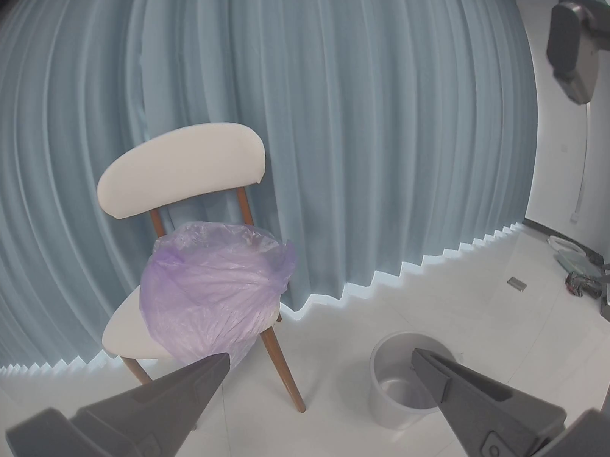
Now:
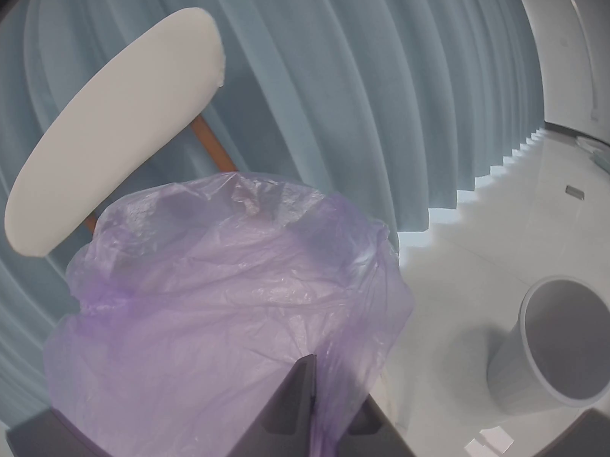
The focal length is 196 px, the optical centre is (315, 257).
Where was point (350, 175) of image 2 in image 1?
[316, 236]
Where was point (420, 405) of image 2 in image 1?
[318, 398]
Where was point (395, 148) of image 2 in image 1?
[354, 224]
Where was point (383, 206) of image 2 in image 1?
[334, 261]
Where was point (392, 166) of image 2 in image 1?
[350, 236]
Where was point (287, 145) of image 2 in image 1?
[278, 213]
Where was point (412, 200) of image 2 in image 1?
[360, 262]
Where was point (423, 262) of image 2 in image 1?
[357, 308]
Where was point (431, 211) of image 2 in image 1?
[376, 273]
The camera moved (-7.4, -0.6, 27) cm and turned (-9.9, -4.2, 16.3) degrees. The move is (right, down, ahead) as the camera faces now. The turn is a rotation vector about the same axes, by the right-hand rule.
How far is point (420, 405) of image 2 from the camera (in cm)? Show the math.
Match in image 1: (318, 398)
Lens distortion: too large to triangulate
Depth by eye ≈ 35.1 cm
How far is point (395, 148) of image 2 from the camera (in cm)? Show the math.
Match in image 1: (354, 224)
Lens distortion: too large to triangulate
Depth by eye ≈ 50.7 cm
